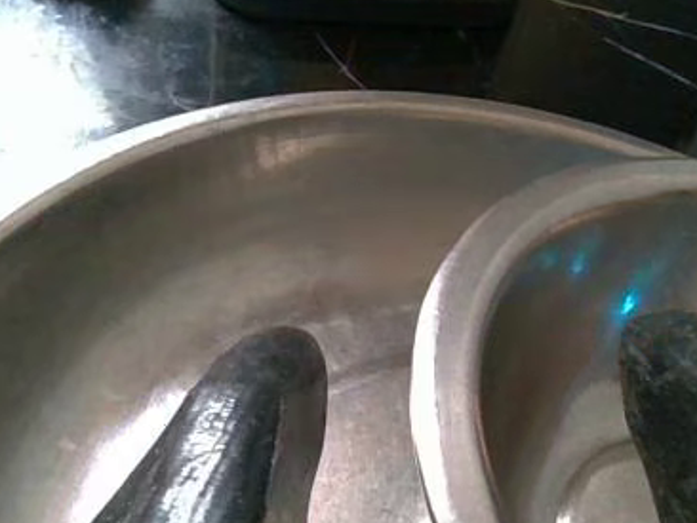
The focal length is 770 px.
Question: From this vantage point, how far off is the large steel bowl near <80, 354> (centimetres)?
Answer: Roughly 13.3 centimetres from the viewpoint.

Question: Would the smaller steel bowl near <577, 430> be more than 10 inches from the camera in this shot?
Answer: no

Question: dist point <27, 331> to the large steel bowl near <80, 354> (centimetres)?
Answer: Straight line: 1.0 centimetres.

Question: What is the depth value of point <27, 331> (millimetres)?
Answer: It's roughly 127 millimetres from the lens.

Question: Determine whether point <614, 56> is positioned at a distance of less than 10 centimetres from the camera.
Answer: no

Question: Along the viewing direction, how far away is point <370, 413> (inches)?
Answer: Depth: 5.7 inches.

